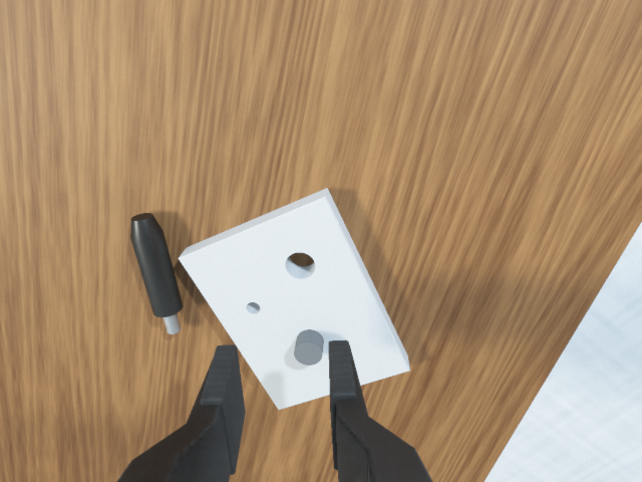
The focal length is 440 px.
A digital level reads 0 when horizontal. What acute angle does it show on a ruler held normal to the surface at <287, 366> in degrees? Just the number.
90
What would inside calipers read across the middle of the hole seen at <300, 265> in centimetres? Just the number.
1
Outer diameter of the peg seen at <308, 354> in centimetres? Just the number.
1
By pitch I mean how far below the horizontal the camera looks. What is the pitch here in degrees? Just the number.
64
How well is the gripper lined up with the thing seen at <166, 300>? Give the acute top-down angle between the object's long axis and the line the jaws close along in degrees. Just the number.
86
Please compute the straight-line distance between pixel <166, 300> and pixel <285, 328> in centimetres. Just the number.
5
